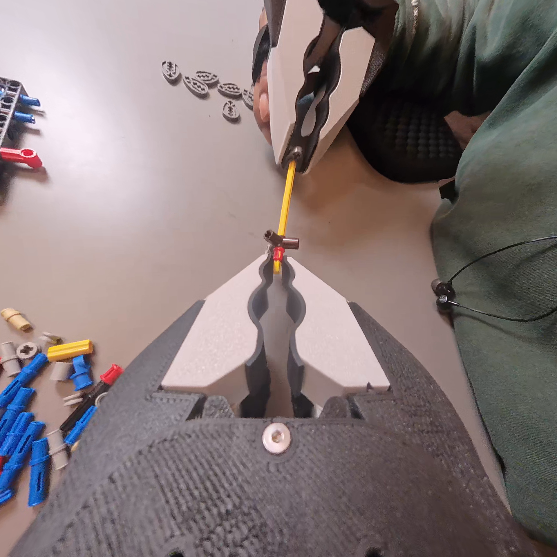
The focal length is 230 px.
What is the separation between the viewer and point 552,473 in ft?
0.502

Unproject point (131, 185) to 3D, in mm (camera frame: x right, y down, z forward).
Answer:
(-103, -65, 163)

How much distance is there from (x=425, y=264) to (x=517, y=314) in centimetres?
8.3

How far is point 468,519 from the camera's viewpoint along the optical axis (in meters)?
0.040

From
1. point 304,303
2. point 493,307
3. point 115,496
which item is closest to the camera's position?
point 115,496

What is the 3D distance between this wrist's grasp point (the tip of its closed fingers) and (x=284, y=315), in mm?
45

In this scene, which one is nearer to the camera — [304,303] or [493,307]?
[304,303]

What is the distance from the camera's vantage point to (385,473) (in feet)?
0.148

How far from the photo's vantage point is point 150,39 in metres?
0.217

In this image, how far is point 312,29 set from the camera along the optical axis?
14.8 centimetres

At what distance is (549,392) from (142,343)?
265 millimetres

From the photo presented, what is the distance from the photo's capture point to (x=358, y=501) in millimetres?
42

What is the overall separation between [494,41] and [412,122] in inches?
3.66

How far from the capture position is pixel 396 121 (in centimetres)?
28.4

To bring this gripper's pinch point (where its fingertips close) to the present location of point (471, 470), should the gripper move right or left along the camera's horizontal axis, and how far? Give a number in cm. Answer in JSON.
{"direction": "right", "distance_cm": 4.0}

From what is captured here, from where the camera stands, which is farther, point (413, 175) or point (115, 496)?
point (413, 175)

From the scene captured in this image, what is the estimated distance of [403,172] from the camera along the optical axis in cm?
26.6

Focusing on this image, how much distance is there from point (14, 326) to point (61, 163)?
106 mm

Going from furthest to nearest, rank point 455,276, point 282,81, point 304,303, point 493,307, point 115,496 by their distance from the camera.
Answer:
point 455,276
point 493,307
point 282,81
point 304,303
point 115,496

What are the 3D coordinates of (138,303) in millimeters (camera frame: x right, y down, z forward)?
(-84, 15, 140)

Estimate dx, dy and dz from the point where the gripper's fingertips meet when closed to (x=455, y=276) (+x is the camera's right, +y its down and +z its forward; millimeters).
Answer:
(164, 13, 65)

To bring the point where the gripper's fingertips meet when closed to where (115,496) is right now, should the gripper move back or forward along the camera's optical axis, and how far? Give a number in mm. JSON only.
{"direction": "back", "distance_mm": 111}

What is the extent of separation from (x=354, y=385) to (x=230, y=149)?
0.691 ft

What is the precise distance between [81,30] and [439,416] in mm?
343

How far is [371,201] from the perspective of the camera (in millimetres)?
248

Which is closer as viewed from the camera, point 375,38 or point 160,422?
point 160,422

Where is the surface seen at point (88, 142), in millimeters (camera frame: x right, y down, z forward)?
(-132, -95, 163)
